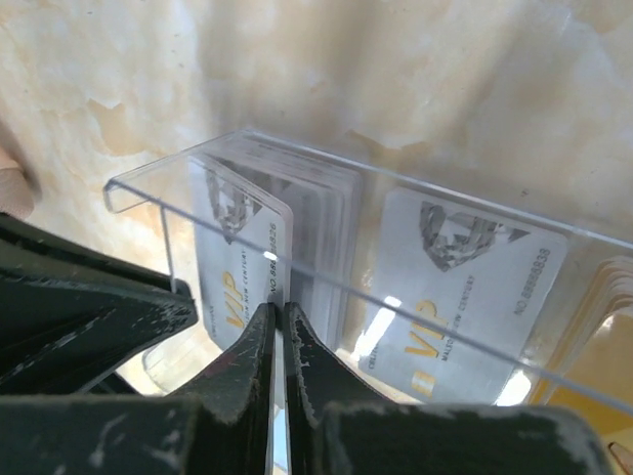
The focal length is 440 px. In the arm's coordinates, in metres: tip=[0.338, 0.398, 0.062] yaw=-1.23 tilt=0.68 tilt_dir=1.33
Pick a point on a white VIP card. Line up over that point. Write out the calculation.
White VIP card: pixel (469, 263)
Spot straight below the gripper: (304, 289)
Gap right in the image ≈ 0.050 m
Gap up in the image ≈ 0.017 m
Image right, in the arm's axes = (cos(yaw), sin(yaw)) = (cos(-1.23), sin(-1.23)) = (0.334, -0.942)
Image up, in the arm's axes = (-sin(yaw), cos(yaw)) = (0.942, 0.334)
Move = gap right * image right + gap up * image up = 0.050 * (0.334, -0.942) + 0.017 * (0.942, 0.334) = (0.033, -0.041) m
New position = tip + move = (0.338, 0.398) + (0.033, -0.041) = (0.371, 0.357) m
Length of the move = sqrt(0.033^2 + (-0.041)^2) = 0.053 m
Lined up already (within 0.02 m)? 0.053 >= 0.02, so no
